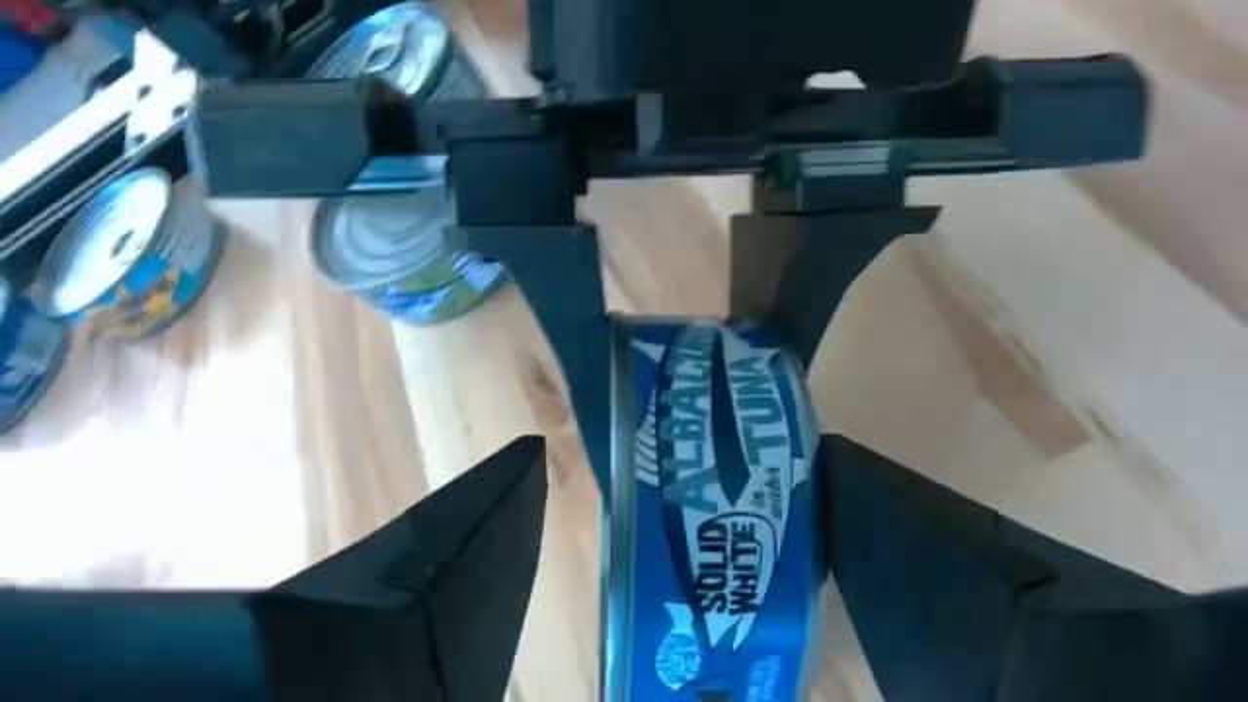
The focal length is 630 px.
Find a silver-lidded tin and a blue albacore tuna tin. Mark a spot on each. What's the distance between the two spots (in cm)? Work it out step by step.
Silver-lidded tin: pixel (383, 254), depth: about 23.1 cm
Blue albacore tuna tin: pixel (712, 564), depth: about 9.6 cm
Offset in the image plane: about 12.4 cm
Depth offset = 23.1 - 9.6 = 13.5 cm
Straight-line distance = sqrt(offset in the image plane^2 + depth offset^2) = sqrt(12.4^2 + 13.5^2) = 18.3 cm
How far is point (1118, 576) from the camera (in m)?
0.061
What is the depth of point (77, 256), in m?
0.320
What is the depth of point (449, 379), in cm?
23.5
